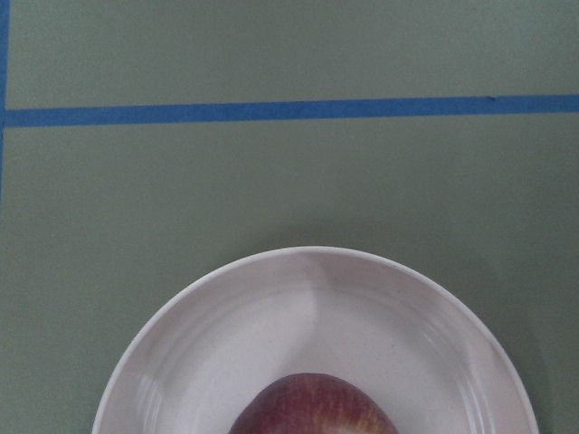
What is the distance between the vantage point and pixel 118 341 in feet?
0.716

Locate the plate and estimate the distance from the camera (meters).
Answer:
[317,306], 0.209 meters

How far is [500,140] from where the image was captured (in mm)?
223

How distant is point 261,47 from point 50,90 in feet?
0.388

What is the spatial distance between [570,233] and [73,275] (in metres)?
0.261

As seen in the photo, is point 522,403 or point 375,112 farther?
point 375,112

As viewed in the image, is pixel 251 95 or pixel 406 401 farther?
pixel 251 95

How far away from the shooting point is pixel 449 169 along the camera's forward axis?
0.730ft

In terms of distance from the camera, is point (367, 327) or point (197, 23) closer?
point (367, 327)

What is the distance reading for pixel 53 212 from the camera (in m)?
0.224

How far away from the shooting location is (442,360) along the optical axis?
0.662 feet

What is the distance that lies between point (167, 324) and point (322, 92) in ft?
0.467

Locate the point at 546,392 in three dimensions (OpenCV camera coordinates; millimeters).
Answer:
(130, 88, 211)

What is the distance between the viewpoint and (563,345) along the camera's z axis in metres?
0.214

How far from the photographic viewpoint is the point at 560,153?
22.2 cm

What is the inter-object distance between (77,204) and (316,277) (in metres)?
0.133

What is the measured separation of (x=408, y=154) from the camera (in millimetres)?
224

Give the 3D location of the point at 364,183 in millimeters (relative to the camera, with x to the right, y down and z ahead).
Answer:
(40, -19, 223)
